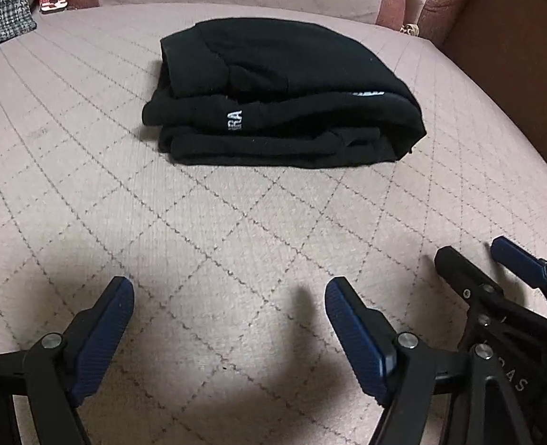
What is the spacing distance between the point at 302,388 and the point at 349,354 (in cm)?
3.6

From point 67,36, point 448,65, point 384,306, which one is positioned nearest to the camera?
point 384,306

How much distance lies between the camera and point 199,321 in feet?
0.395

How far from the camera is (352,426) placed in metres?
0.106

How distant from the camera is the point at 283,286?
0.141 meters

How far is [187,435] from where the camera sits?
3.56 inches

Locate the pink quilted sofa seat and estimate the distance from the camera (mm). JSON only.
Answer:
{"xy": [41, 191], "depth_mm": 137}

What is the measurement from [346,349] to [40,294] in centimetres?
13.5

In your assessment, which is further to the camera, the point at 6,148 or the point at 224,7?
the point at 224,7

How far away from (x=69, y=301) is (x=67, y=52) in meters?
0.313

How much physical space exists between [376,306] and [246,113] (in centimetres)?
12.8

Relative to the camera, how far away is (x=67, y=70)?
218 mm

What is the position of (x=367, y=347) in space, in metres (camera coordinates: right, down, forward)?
(0.029, 0.037, 0.079)

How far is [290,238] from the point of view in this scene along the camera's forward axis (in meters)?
0.159

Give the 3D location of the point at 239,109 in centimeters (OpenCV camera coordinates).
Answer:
(-1.8, -6.4, 15.7)

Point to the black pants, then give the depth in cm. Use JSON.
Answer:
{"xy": [279, 95], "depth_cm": 16.1}

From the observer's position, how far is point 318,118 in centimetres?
17.1

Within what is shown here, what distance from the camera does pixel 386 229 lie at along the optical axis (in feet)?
0.589

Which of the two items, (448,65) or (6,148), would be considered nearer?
(6,148)
